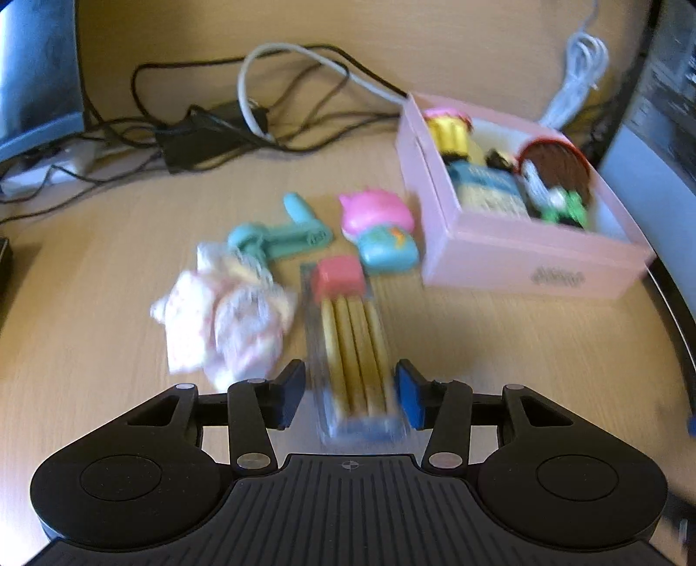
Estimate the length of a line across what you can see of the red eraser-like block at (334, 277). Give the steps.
True size ≈ 3.1 cm
Endpoints: (311, 281), (363, 273)
Apparent size = √((363 - 311)² + (281 - 273)²) = 53 px
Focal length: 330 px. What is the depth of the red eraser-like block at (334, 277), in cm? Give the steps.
Depth = focal length · true size / apparent size = 330 · 3.1 / 53 = 19.3 cm
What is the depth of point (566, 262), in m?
0.189
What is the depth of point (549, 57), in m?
0.270
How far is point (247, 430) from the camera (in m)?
0.070
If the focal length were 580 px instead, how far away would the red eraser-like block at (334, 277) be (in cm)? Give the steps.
Depth = focal length · true size / apparent size = 580 · 3.1 / 53 = 33.9 cm
